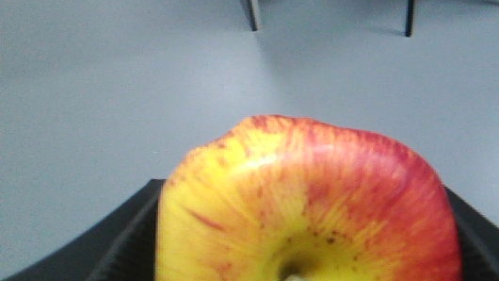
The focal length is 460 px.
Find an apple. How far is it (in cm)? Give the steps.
Position in the image: (311, 238)
Edges: (157, 227), (456, 227)
Span in the image = 456 − 157 = 299 px
Actual span ≈ 5.7 cm
Depth = focal length × actual span / span in the image = 460 × 5.7 / 299 = 8.8 cm
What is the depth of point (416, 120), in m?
1.31
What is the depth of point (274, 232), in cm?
8.6
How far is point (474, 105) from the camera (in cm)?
132.9
